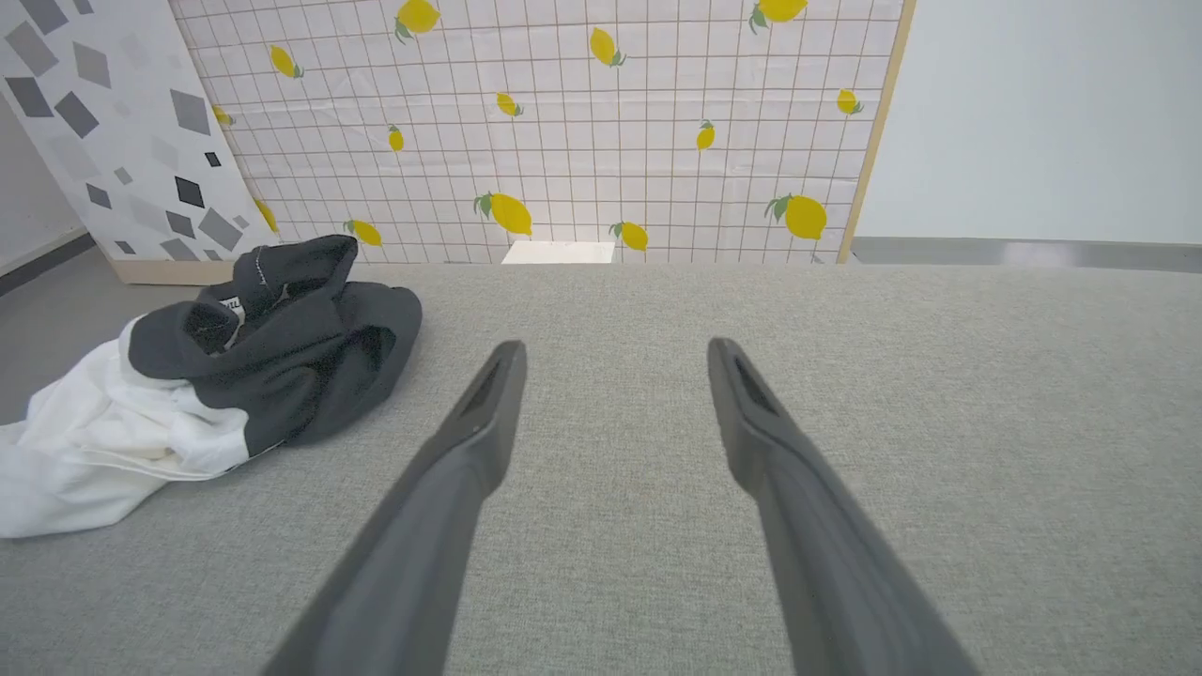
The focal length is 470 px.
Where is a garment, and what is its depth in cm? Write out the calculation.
Pixel: (234, 375)
Edges: (164, 307), (230, 469)
Span in pixels = √((230 - 164)² + (469 - 307)²) = 175 px
Real span ≈ 10.3 cm
Depth = focal length · real span / span in pixels = 470 · 10.3 / 175 = 27.7 cm
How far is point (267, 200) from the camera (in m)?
0.980
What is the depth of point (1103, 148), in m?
0.877
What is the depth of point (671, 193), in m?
0.873
